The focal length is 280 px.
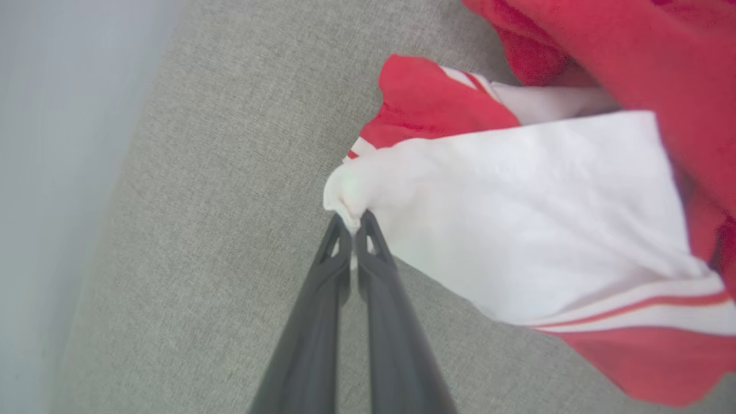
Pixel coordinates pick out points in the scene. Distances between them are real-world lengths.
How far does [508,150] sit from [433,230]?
0.118 ft

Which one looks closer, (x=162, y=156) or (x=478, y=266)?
(x=478, y=266)

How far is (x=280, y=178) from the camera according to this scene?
0.548 feet

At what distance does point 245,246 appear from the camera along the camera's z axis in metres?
0.173

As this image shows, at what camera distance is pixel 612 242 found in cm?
8.3

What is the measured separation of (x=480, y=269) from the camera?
3.82 inches

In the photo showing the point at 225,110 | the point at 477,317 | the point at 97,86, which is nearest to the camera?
the point at 477,317

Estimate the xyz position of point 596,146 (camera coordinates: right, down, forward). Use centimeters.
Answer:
(6.7, -1.5, 8.0)

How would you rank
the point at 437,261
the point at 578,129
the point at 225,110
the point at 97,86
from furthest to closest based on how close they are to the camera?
1. the point at 97,86
2. the point at 225,110
3. the point at 437,261
4. the point at 578,129

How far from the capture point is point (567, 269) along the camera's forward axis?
8.8 centimetres

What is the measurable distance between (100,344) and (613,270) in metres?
0.323

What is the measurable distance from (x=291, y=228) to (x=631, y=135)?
0.154 meters

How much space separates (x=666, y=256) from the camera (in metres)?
0.079

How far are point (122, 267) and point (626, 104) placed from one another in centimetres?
29.5

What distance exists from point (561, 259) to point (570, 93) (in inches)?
2.84

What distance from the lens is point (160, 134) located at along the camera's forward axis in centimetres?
19.1

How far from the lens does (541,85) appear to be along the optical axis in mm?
124

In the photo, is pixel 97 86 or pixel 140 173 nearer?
pixel 140 173

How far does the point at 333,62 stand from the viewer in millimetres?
159

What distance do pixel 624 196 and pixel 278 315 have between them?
172 millimetres

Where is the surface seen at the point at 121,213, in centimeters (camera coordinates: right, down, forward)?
(-17.9, 1.1, 20.0)

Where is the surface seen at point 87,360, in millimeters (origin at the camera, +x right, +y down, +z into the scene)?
(-226, 132, 213)

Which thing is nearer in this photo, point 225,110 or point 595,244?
point 595,244
